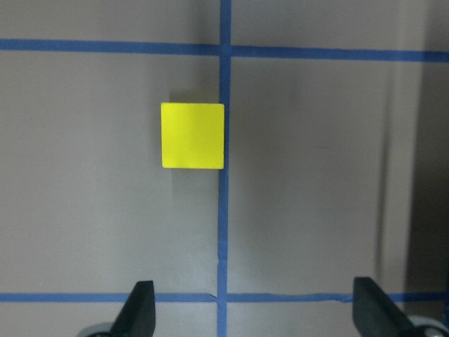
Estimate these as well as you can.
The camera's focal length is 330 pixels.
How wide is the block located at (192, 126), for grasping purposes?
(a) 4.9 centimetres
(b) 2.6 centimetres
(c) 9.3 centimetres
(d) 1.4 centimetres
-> a
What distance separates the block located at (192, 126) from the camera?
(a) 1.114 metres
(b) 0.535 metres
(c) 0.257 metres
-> c
